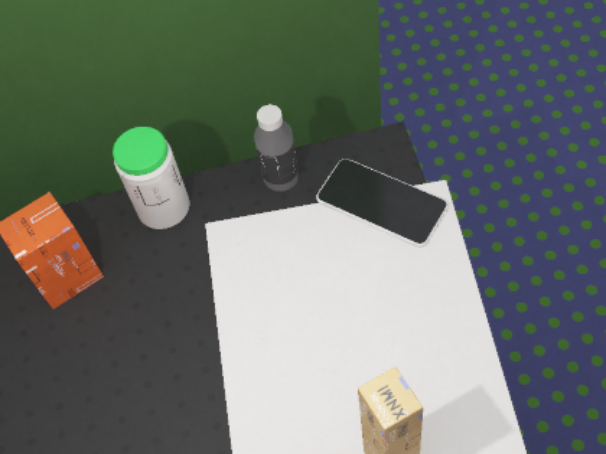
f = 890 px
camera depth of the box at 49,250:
40.3 inches
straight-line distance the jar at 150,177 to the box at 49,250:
5.6 inches
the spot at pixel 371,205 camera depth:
44.7 inches
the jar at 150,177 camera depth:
41.6 inches
